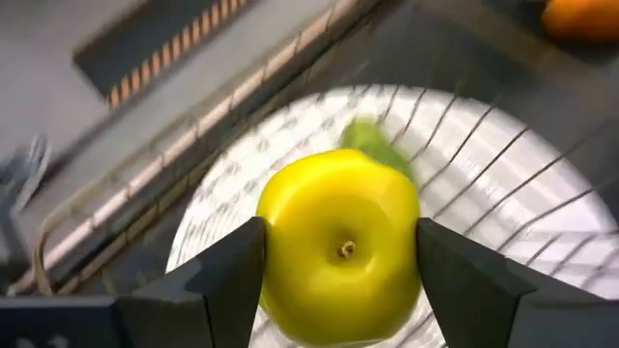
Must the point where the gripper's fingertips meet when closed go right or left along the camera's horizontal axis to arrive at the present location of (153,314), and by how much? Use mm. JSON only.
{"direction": "left", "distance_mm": 32}

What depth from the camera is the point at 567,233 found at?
0.771ft

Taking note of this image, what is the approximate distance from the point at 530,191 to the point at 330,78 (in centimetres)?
20.5

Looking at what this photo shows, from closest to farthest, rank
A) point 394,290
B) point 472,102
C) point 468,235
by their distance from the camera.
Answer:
point 394,290 → point 468,235 → point 472,102

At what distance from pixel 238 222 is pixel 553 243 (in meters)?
0.253

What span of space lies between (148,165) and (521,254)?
33.3cm

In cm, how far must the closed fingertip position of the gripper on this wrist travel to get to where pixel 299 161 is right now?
2.9

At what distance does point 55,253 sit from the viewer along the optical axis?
28.5cm

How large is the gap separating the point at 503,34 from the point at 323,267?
322 millimetres

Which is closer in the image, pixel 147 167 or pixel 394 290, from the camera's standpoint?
pixel 394 290

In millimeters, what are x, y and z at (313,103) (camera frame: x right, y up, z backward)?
(2, 72, -309)

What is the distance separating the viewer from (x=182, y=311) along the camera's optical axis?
0.167 feet

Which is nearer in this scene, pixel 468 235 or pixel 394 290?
pixel 394 290

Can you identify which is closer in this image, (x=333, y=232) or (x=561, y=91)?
(x=333, y=232)

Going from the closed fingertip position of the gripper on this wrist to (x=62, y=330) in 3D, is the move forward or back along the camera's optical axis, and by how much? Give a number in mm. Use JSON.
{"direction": "back", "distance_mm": 74}

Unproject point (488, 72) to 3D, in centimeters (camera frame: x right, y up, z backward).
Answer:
(16.7, 9.9, -29.3)

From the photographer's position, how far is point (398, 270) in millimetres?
100

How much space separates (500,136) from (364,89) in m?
0.128

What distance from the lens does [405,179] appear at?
0.110 metres

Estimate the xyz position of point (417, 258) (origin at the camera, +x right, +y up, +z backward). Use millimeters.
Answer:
(34, -27, -103)

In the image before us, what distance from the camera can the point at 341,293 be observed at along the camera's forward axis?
0.321 feet

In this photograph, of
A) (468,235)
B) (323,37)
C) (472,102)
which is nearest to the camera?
(468,235)

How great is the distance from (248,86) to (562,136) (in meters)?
0.286

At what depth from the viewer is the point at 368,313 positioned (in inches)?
3.83

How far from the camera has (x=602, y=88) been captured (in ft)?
0.888

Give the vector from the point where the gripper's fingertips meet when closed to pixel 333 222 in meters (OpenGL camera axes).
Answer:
(-0.003, 0.004, 0.008)

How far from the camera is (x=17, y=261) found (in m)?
0.294
